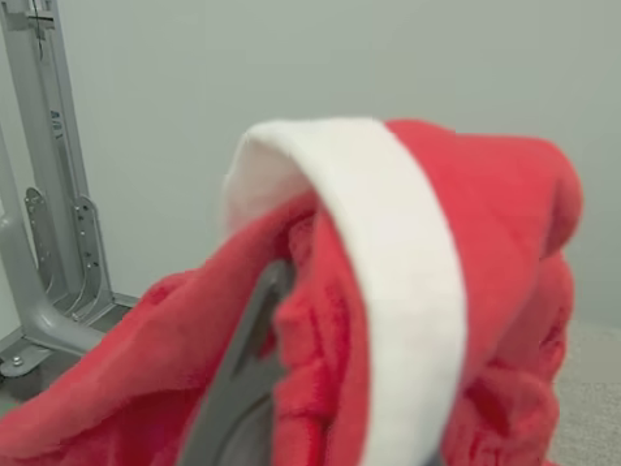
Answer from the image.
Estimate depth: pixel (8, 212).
79.8 cm
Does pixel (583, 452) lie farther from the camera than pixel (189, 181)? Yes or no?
no
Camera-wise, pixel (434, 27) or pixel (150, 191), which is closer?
pixel (434, 27)
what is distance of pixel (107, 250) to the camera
94.6 cm
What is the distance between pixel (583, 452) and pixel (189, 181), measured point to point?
63.1 cm
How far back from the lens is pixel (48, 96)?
85.4 cm
